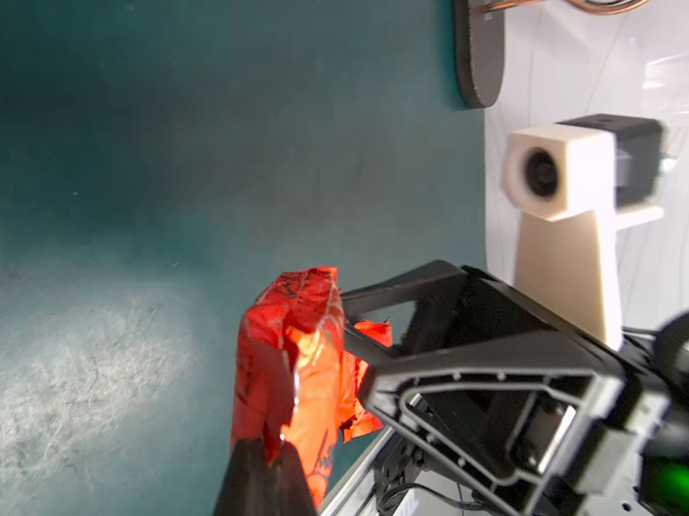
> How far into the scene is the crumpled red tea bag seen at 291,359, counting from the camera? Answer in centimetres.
I'd estimate 8.8 centimetres.
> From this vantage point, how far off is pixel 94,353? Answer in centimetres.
Depth: 19.2 centimetres.
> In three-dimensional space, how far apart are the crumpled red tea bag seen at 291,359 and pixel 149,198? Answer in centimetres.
About 15.6 centimetres, straight-line.
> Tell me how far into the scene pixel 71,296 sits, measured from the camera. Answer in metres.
Maybe 0.179 metres.
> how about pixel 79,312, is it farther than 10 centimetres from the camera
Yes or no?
yes
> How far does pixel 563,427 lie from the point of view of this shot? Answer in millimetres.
Close to 176 millimetres.
